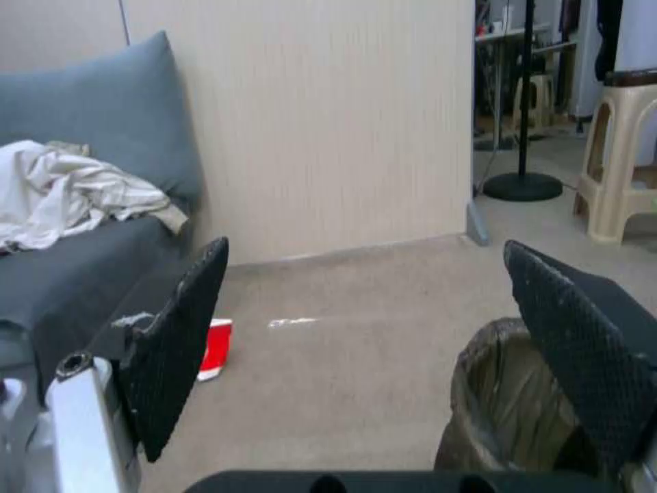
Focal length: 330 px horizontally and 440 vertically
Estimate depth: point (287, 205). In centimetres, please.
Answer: 139.5 centimetres.
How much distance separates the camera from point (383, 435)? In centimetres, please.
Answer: 67.1 centimetres.
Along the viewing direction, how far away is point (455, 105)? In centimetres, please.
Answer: 133.0 centimetres.
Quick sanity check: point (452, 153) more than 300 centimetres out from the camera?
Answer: No.
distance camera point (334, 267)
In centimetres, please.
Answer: 133.9 centimetres.
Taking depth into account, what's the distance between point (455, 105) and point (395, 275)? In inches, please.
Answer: 22.6 inches.
